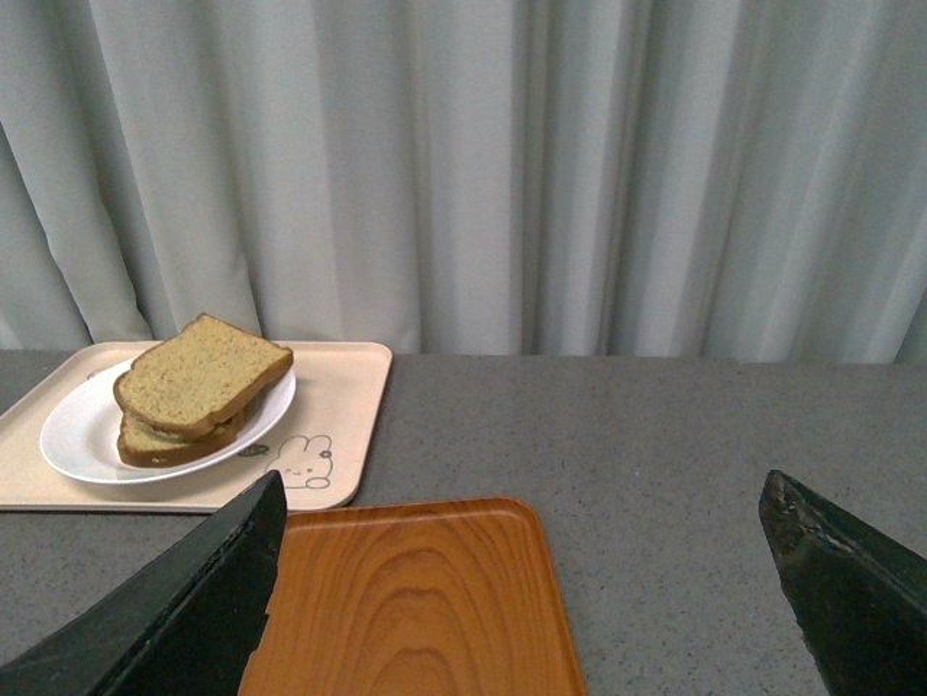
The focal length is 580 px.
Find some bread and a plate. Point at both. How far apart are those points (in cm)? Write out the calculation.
Bread: at (197, 377), depth ≈ 52.3 cm
Plate: at (78, 435), depth ≈ 55.5 cm
Gap across the image ≈ 14.4 cm
Depth gap = 55.5 - 52.3 = 3.2 cm
Straight-line distance = √(gap across the image² + depth gap²) = √(14.4² + 3.2²) = 14.8 cm
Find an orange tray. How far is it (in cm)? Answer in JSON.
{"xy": [423, 598], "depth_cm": 40.5}
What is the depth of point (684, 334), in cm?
68.7
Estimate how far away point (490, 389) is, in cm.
64.1
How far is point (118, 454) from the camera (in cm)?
53.7
